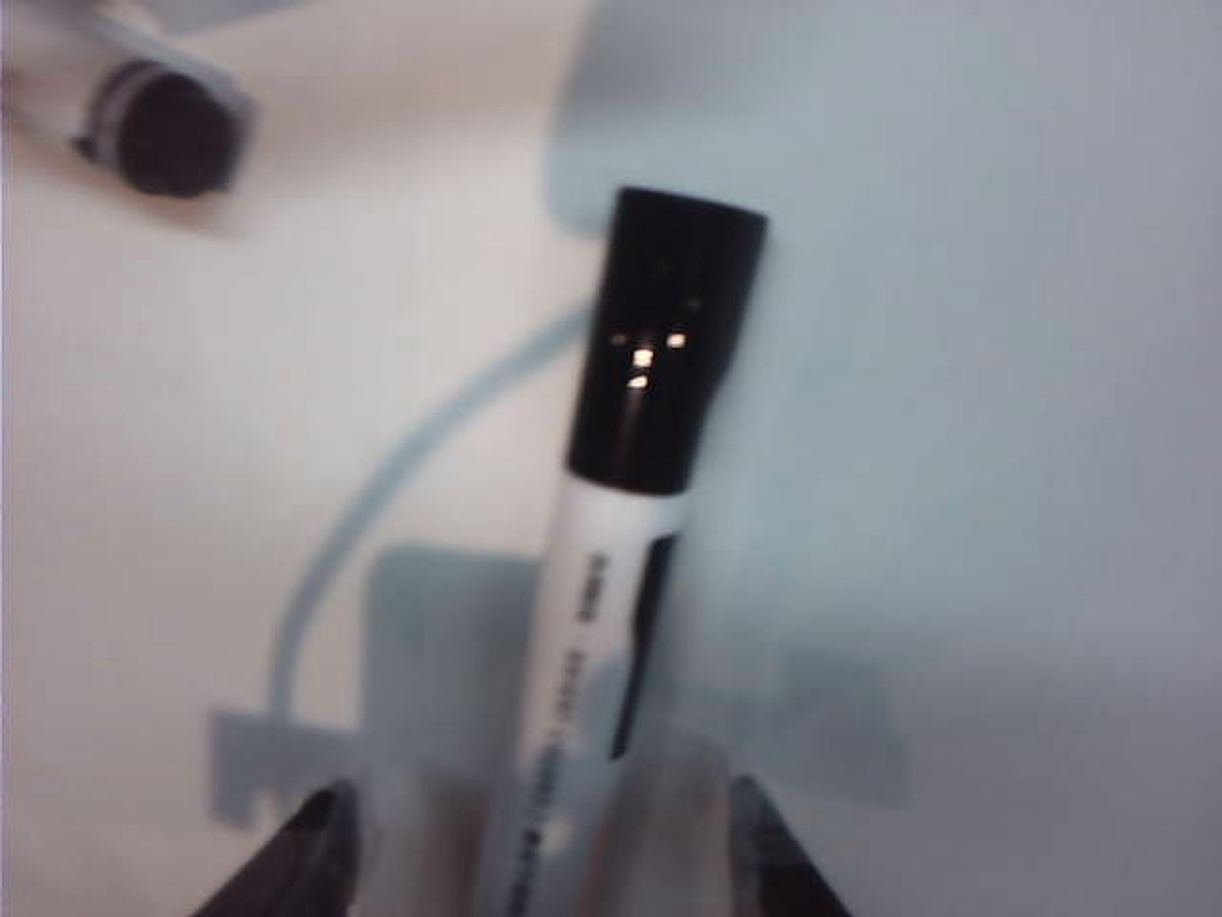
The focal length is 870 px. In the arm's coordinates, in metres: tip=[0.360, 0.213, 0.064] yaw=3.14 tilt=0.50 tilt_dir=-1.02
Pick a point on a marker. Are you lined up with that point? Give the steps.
Marker: pixel (684, 253)
Spot straight below the gripper: (566, 759)
Offset right in the picture: about 0.013 m
Offset up in the picture: about 0.059 m
Picture right, in the arm's axes = (cos(yaw), sin(yaw)) = (cos(3.14), sin(3.14)) = (-1.000, 0.002)
Picture up, in the arm's axes = (-sin(yaw), cos(yaw)) = (-0.002, -1.000)
Move = offset right * picture right + offset up * picture up = 0.013 * (-1.000, 0.002) + 0.059 * (-0.002, -1.000) = (-0.013, -0.059) m
New position = tip + move = (0.360, 0.213) + (-0.013, -0.059) = (0.347, 0.154) m
Length of the move = sqrt((-0.013)^2 + (-0.059)^2) = 0.060 m
Lined up (within 0.02 m)? 0.060 >= 0.02, so no
